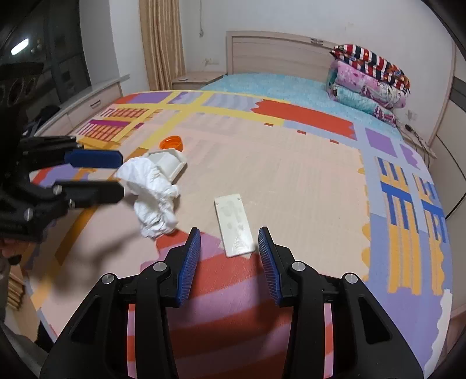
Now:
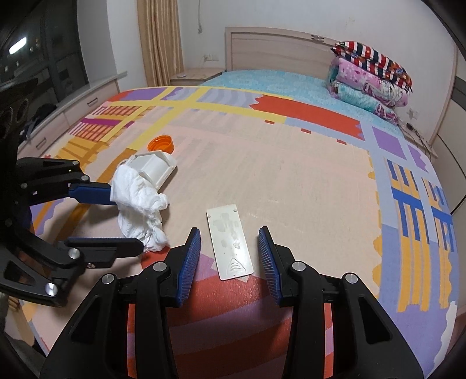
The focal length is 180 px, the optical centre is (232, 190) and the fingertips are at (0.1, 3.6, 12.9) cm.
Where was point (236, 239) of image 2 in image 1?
[240, 222]
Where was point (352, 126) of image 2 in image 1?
[346, 127]
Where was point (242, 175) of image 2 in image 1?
[245, 170]
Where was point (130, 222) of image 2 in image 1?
[146, 208]
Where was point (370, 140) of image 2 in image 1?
[362, 139]
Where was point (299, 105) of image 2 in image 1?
[297, 108]
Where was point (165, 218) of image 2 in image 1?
[176, 206]
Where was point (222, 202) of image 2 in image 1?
[227, 192]
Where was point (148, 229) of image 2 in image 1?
[161, 213]
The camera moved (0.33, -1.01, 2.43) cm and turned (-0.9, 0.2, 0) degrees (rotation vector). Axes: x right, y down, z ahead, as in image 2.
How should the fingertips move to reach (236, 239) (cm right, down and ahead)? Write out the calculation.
Same point in image 1: (240, 222)
Lens distortion: too large to triangulate
Estimated depth ~ 12.4 cm
Right of the camera = (x - centre x) * depth / focal length = (236 - 232) * 12.4 / 180 = 0.3 cm
Down from the camera = (y - centre y) * depth / focal length = (239 - 190) * 12.4 / 180 = 3.4 cm
From the fingertips = (right, down, depth) - fingertips = (0.3, 3.4, 12.4) - (0.1, 3.6, 12.9) = (0.2, -0.2, -0.5) cm
Between the fingers? yes
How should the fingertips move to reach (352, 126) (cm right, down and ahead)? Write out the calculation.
Same point in image 1: (346, 127)
Lens distortion: too large to triangulate
Estimated depth ~ 22.6 cm
Right of the camera ~ 19.3 cm
Down from the camera ~ -10.3 cm
From the fingertips = (right, down, depth) - fingertips = (19.3, -10.3, 22.6) - (0.1, 3.6, 12.9) = (19.2, -13.9, 9.7) cm
Between the fingers? no
